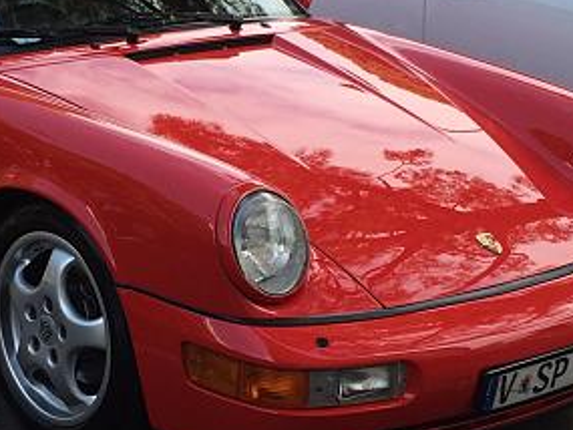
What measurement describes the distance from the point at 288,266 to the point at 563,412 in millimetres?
1370

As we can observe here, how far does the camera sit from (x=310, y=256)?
3.97 meters

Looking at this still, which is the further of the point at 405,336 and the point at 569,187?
the point at 569,187

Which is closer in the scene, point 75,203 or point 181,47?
point 75,203

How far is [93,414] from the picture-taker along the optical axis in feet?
13.9

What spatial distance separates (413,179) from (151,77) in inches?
32.6

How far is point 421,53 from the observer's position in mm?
5348

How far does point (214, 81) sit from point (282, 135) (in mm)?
366

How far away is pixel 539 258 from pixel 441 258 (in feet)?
0.96

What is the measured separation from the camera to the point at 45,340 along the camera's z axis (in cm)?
437

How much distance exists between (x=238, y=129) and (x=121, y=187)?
1.72ft

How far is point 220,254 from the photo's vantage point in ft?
12.5

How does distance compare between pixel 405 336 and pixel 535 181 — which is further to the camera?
pixel 535 181

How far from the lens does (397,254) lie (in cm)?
408

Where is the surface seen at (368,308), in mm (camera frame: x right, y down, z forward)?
(197, 225, 3905)

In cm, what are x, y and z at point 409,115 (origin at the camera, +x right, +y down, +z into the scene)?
(35, -29, 474)

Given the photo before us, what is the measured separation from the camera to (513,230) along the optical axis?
14.1 feet

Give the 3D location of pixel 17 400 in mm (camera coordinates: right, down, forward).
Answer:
(-755, 522, 4477)

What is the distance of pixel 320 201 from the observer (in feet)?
13.7

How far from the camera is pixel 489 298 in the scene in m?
4.04

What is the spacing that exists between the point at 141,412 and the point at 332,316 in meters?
0.63
